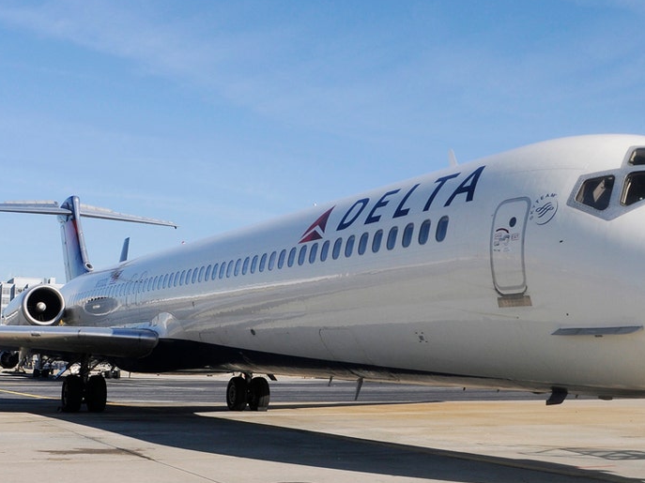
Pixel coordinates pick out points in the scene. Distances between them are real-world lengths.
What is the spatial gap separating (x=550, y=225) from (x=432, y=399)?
785 inches

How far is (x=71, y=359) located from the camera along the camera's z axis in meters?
21.5

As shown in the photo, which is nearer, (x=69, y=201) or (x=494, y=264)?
(x=494, y=264)

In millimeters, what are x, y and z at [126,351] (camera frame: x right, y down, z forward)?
(-3919, 2214, 19248)

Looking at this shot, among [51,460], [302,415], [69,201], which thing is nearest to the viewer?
[51,460]

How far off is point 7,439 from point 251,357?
13.0ft

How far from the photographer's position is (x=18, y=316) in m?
25.2

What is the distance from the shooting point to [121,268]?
2422 centimetres

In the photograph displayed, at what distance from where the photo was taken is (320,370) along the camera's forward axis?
1339 cm

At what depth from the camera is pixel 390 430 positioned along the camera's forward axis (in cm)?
1533

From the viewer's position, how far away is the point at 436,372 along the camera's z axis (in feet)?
34.9

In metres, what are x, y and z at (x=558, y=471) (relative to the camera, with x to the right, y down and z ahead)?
(2.46, 2.41, 9.54)

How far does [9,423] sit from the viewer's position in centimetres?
1654

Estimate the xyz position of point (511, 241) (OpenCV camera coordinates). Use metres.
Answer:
(1.87, 0.00, 9.13)

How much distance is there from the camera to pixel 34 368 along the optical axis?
5959 cm

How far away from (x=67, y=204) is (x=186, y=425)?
58.4ft

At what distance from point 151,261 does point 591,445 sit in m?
12.3

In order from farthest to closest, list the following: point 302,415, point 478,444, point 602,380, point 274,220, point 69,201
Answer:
point 69,201 → point 302,415 → point 274,220 → point 478,444 → point 602,380

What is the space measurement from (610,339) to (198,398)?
22.2 m

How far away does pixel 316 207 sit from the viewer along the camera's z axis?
1497 centimetres

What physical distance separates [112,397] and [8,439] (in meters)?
16.6

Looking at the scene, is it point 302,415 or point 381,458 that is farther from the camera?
point 302,415

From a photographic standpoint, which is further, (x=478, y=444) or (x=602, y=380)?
(x=478, y=444)
